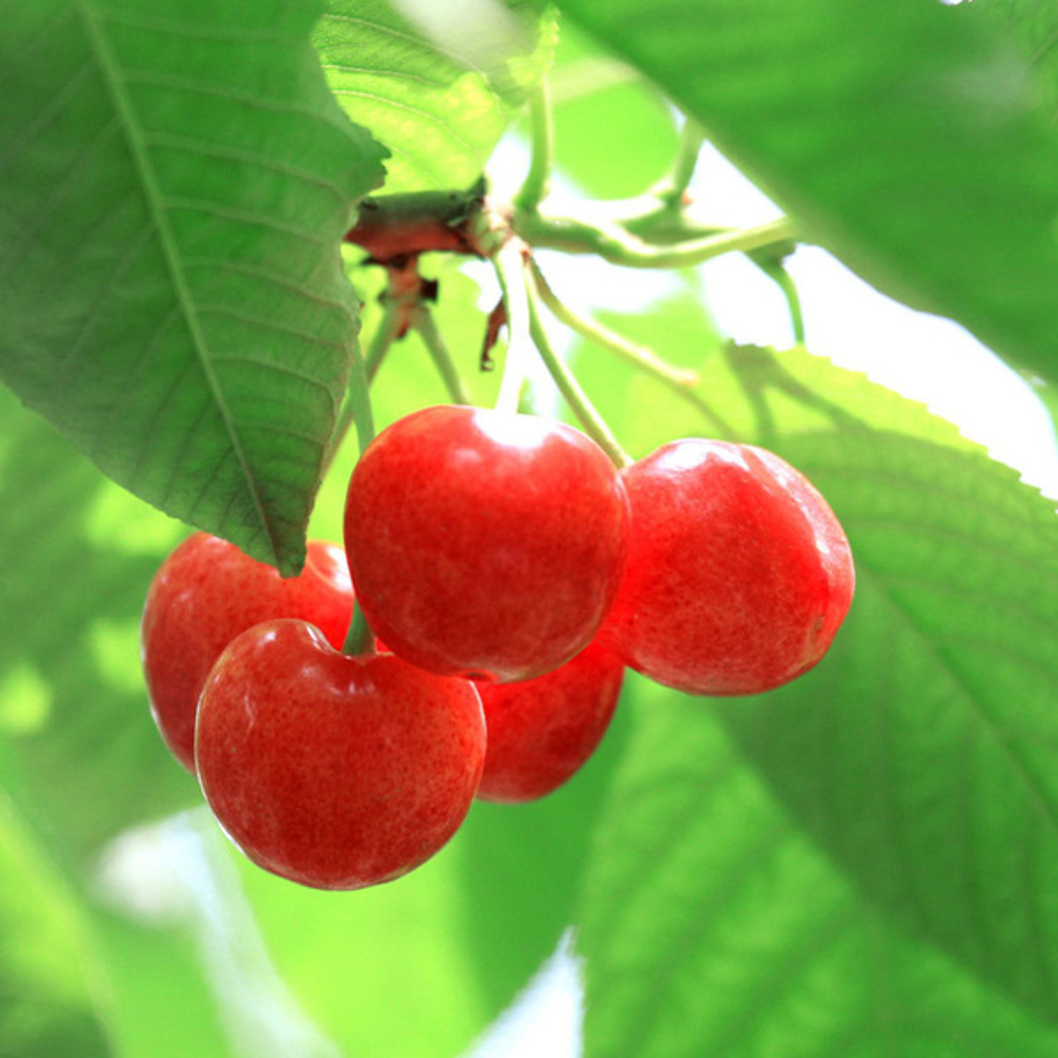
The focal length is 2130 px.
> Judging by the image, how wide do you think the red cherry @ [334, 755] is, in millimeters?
Around 23 millimetres.
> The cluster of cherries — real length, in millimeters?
Around 57 millimetres.
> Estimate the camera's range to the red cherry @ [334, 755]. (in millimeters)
Around 171 millimetres.
